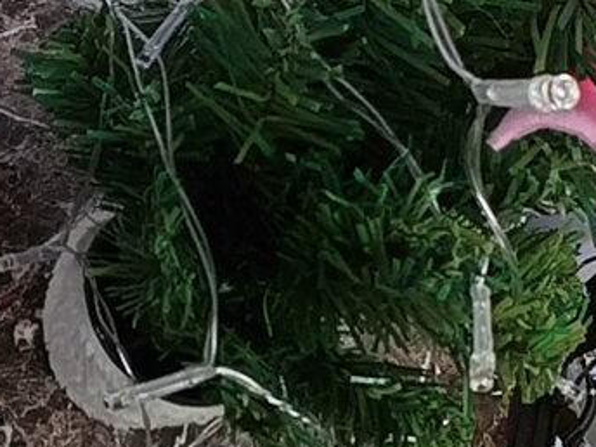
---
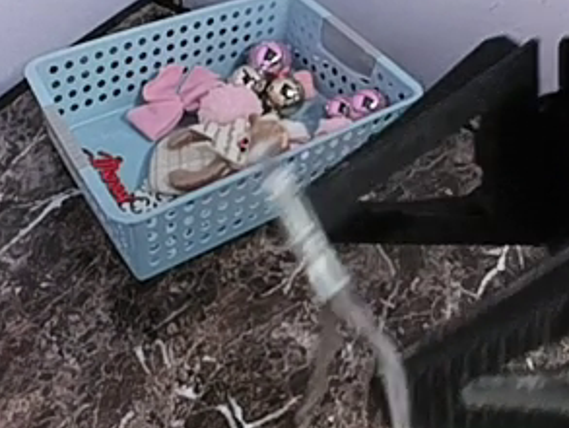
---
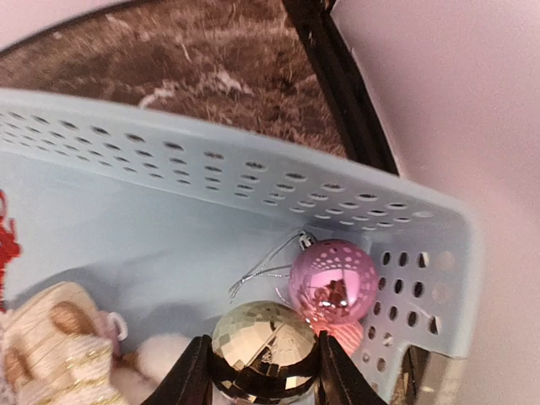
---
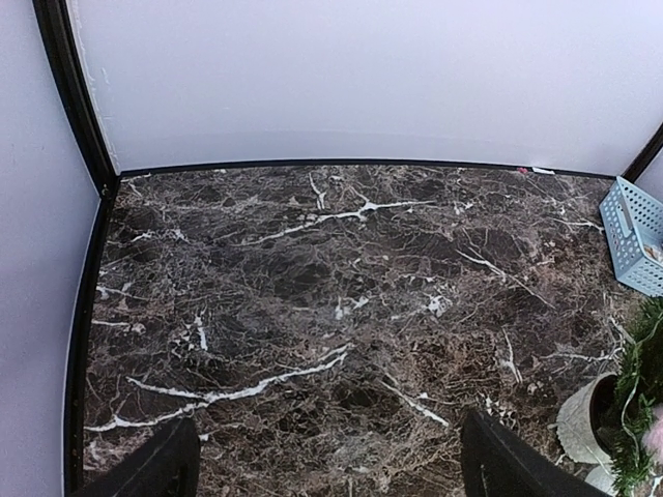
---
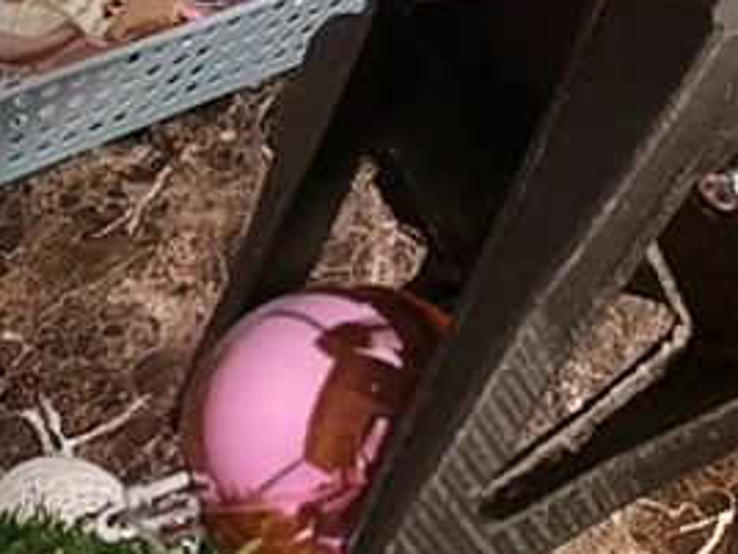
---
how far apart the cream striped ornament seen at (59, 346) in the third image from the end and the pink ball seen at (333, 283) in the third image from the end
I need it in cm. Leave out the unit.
14.6

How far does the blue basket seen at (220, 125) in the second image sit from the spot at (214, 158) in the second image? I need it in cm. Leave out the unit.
3.6

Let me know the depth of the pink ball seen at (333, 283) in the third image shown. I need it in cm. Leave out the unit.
13.3

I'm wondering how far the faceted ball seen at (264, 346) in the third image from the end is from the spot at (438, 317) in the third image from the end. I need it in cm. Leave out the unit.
8.3

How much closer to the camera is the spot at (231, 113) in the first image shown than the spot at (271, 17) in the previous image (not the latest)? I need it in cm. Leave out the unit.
21.9

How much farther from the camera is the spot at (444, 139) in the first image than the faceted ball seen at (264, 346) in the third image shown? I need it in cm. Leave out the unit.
5.8

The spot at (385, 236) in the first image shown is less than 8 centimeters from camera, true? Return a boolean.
false

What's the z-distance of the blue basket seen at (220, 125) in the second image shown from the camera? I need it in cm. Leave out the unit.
58.2

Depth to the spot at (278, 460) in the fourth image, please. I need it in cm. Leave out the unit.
28.4

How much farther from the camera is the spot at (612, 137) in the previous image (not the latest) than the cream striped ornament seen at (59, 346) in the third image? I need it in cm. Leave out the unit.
48.5

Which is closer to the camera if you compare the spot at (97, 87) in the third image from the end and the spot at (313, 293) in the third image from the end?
spot at (313, 293) in the third image from the end

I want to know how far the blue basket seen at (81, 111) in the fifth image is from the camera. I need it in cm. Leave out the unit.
43.2

